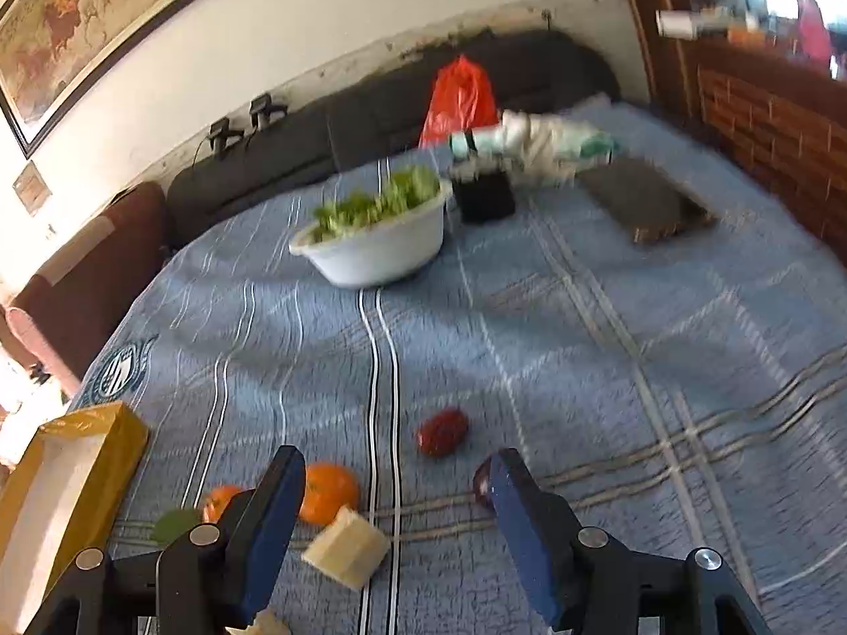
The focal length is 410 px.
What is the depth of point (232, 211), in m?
1.480
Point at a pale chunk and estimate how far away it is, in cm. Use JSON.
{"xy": [346, 548], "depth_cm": 17.2}
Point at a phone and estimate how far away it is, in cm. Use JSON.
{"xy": [643, 201], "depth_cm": 29.0}
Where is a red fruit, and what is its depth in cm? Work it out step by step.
Location: (440, 432)
Edges: (417, 449), (468, 419)
Span in the image = √((468 - 417)² + (449 - 419)²) = 59 px
Actual span ≈ 3.2 cm
Depth = focal length · actual span / span in the image = 410 · 3.2 / 59 = 22.2 cm
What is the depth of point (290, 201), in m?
0.658
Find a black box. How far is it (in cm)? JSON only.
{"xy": [486, 194], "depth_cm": 35.8}
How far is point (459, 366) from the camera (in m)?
0.261
